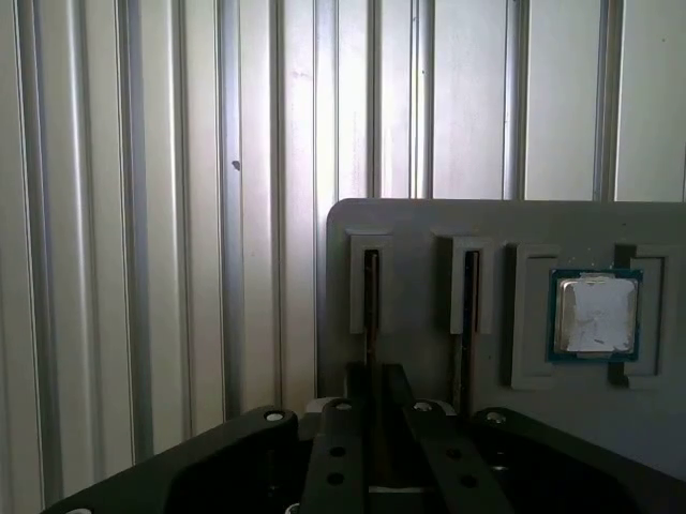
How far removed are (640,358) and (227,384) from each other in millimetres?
170

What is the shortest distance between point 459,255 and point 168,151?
12.4 cm

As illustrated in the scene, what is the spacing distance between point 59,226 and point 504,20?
0.203 metres

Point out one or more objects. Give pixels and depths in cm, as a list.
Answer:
- grey holder plate (429, 225): 16.8 cm
- processor chip (595, 313): 16.2 cm

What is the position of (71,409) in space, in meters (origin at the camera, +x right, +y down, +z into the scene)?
(-0.118, 0.064, 0.182)

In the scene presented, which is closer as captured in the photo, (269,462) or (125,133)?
(269,462)

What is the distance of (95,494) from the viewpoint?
7.6cm

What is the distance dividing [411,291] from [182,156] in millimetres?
109

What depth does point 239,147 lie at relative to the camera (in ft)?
0.574

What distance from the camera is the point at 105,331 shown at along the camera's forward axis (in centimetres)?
17.9

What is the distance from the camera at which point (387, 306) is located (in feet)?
0.523

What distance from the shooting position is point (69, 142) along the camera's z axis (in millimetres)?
173

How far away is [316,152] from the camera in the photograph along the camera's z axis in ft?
0.575

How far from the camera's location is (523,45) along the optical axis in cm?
17.4

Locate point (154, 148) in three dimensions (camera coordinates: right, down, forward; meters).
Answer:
(-0.078, -0.047, 0.174)

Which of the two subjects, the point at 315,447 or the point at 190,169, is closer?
the point at 315,447

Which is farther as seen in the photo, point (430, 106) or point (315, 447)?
point (430, 106)

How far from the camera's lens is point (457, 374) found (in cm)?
17.2
